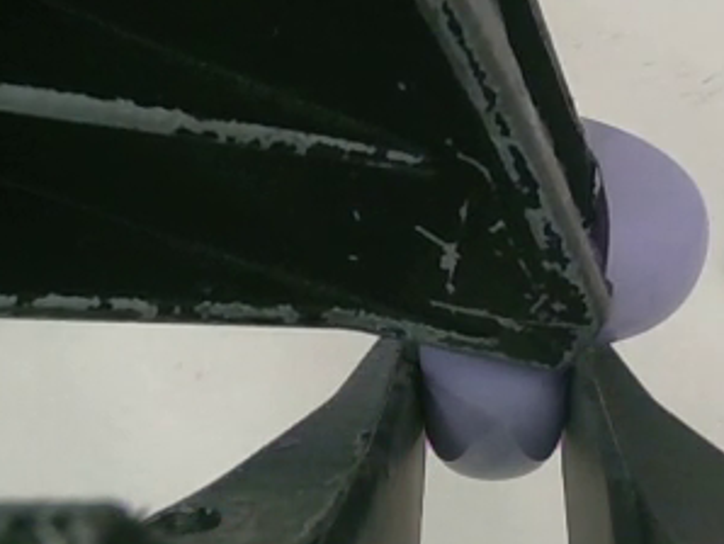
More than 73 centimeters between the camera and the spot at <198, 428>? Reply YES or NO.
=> NO
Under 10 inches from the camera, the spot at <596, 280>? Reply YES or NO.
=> YES
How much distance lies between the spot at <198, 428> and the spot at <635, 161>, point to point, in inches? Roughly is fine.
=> 13 inches
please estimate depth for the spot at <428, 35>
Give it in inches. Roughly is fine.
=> 3 inches
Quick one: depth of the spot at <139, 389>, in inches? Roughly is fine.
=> 17 inches
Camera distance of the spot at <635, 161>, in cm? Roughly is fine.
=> 13 centimeters
